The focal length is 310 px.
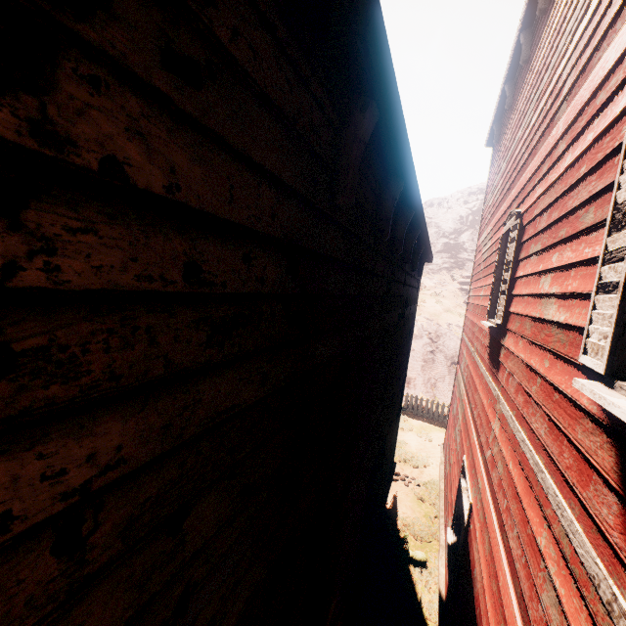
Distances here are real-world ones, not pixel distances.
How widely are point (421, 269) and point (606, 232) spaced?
6.13m

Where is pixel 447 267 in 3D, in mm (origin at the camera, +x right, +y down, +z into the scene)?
(14945, -5054, 34781)

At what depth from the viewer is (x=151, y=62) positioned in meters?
0.64

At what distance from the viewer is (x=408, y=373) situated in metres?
18.8

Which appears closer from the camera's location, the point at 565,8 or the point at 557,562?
the point at 557,562

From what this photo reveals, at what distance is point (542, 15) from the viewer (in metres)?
4.77

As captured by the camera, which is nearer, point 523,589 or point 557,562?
point 557,562

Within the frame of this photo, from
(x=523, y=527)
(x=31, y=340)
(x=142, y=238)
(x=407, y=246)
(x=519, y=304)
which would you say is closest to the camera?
(x=31, y=340)

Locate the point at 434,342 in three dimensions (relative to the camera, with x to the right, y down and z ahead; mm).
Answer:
(8012, 1963, 20594)

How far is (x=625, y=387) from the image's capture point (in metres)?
1.31

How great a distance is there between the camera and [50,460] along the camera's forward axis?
1.89 feet

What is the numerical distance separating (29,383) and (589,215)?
2.87 meters

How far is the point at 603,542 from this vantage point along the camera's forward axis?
1.40 m

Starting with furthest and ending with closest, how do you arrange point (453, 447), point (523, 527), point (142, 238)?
1. point (453, 447)
2. point (523, 527)
3. point (142, 238)

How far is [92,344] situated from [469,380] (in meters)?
7.22

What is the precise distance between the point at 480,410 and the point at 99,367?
17.7 ft

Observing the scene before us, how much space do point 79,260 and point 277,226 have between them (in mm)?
723

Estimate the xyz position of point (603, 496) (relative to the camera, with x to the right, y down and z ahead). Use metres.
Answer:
(1.34, 0.85, 1.45)

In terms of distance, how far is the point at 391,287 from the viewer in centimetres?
411

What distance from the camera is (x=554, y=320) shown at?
2.37 metres

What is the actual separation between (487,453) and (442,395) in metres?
14.9

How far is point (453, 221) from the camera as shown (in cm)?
4206

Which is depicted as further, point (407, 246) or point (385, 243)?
point (407, 246)
